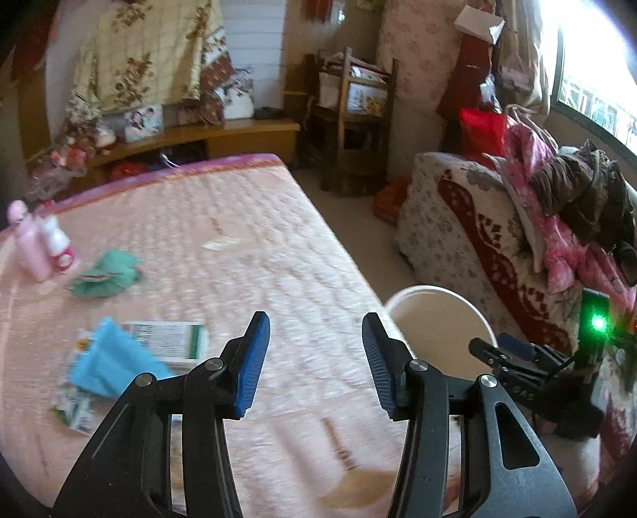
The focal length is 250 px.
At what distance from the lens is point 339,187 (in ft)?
4.644

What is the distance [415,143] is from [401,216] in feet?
2.428

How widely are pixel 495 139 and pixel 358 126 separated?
82.5 cm

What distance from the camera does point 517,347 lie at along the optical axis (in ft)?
0.652

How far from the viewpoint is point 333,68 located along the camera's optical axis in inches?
41.88

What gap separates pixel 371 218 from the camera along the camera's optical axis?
4.278 ft

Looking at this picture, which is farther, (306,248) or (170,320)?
(306,248)

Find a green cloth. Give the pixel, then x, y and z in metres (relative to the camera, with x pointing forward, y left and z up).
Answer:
(108, 273), at (0.239, 0.274, -0.017)

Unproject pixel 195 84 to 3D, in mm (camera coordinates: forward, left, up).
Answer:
(946, 640, 945)

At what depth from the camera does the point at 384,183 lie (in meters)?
1.480

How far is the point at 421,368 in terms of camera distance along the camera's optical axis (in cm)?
7.3

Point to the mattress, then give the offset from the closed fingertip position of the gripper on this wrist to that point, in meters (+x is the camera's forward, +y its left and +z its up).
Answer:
[279, 279], offset (0.202, 0.048, 0.009)

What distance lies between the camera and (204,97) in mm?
1032

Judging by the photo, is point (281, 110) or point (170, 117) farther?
point (281, 110)

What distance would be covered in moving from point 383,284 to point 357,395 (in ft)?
2.545

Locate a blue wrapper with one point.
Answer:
(108, 365)

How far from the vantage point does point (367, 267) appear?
102.5cm

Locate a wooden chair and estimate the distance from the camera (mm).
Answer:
[354,120], 1228 mm

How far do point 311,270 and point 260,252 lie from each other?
0.279ft

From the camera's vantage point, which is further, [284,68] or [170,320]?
[284,68]

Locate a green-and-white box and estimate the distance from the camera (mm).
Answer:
(171, 345), 209 mm

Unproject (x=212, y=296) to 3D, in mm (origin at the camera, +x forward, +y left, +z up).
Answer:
(297, 133, -46)
